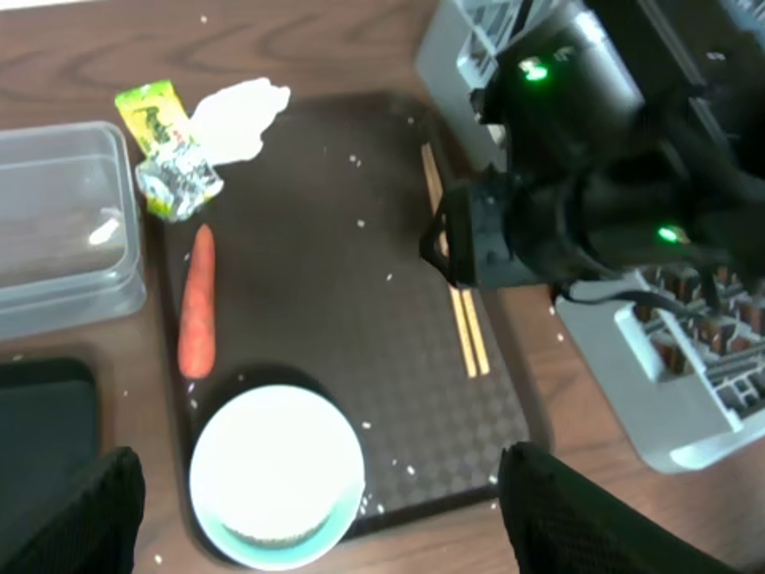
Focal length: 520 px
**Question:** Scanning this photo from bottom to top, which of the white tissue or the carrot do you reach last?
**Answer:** the white tissue

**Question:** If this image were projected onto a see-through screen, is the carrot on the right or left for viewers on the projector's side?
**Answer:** left

